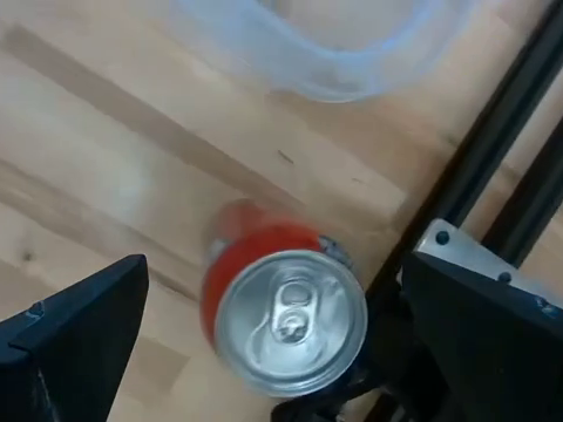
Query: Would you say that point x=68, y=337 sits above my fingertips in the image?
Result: no
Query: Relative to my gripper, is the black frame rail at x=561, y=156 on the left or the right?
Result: right
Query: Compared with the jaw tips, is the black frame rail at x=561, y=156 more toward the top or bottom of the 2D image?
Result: top
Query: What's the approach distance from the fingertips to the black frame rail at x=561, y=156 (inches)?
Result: 6.1 in
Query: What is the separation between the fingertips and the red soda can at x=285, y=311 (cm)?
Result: 3.0 cm
